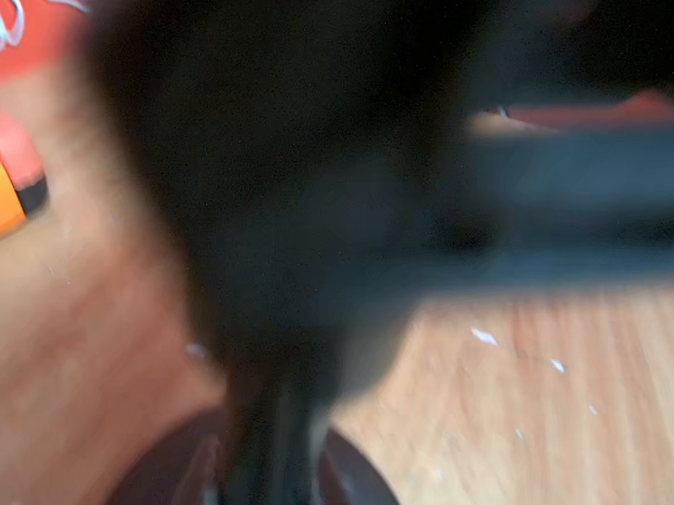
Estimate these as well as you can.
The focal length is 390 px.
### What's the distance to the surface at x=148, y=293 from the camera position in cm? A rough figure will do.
about 21 centimeters

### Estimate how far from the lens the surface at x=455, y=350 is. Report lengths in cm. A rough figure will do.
about 22 centimeters

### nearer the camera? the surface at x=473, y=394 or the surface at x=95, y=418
the surface at x=95, y=418

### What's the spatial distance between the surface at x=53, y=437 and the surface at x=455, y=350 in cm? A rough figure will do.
about 19 centimeters

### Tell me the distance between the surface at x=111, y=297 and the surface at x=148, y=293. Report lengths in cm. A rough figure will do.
about 2 centimeters

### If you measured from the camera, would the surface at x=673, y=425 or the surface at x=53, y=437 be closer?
the surface at x=53, y=437

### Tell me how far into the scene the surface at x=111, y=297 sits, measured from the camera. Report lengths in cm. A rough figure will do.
about 20 centimeters

